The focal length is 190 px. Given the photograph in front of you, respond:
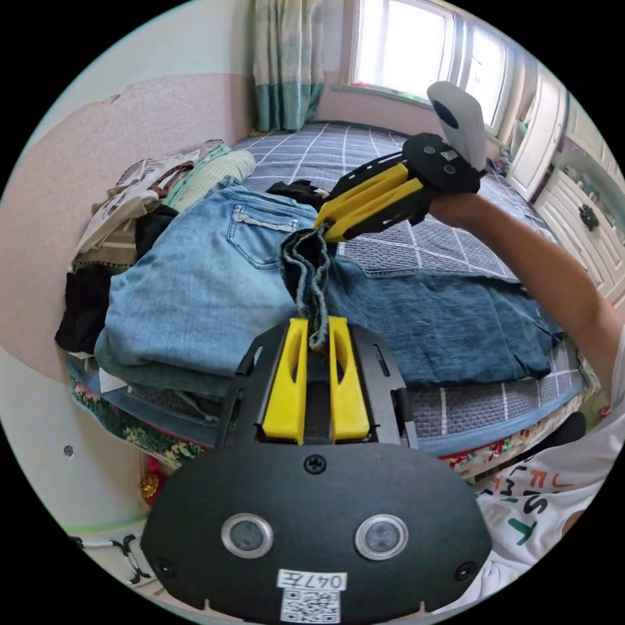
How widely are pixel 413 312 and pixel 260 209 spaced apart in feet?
1.272

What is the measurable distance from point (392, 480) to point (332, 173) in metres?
0.874

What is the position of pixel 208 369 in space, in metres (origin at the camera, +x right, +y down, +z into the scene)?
(-0.106, 0.056, 0.171)

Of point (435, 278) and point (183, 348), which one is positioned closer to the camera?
point (183, 348)

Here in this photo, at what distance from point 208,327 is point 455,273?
21.13 inches

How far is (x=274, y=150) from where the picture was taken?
0.840m

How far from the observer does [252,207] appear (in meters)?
0.366

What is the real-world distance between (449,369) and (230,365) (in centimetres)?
35.7

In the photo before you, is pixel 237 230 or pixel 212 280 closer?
pixel 212 280

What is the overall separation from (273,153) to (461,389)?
1.252m

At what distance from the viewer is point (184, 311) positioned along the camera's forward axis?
192 millimetres

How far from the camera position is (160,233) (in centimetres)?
27.4

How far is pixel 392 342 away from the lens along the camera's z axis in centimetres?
31.5

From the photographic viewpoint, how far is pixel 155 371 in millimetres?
163

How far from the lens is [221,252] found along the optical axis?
0.274m

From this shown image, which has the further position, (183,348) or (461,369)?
(461,369)

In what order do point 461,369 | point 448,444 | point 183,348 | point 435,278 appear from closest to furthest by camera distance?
point 183,348
point 448,444
point 461,369
point 435,278

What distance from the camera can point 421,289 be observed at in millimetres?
373

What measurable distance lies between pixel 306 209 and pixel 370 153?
830mm

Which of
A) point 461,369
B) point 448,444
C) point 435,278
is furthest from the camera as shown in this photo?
point 435,278

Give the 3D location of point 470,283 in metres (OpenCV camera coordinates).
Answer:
(0.411, -0.079, 0.387)

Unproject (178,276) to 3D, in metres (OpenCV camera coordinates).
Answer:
(-0.174, -0.047, 0.211)

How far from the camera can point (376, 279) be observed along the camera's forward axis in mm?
384
